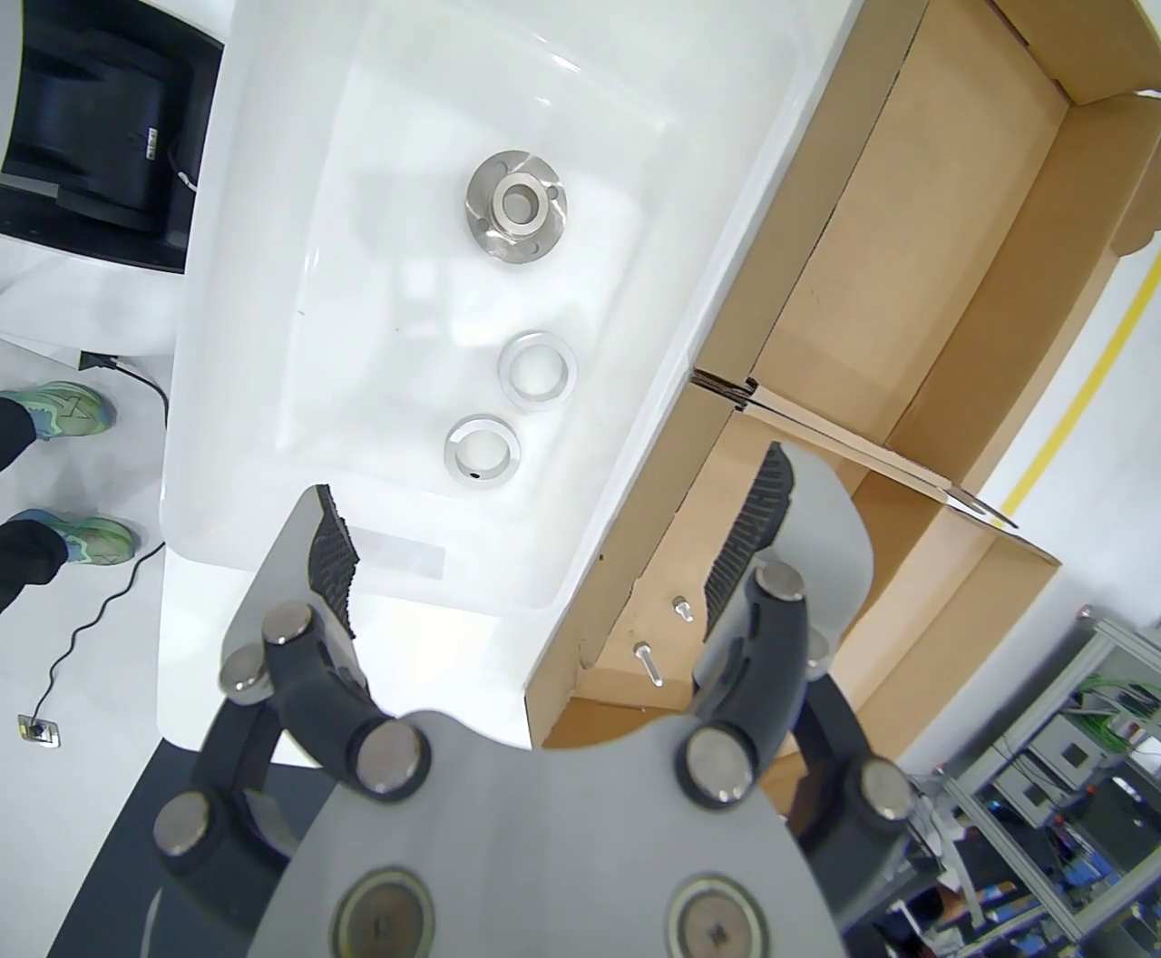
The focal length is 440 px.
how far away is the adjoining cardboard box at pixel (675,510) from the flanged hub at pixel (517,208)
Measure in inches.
7.6 in or so.

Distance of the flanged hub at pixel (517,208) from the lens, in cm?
Approximately 22.7 cm.

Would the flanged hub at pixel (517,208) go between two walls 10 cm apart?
Yes.

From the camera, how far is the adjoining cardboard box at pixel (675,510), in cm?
It's about 27.0 cm away.

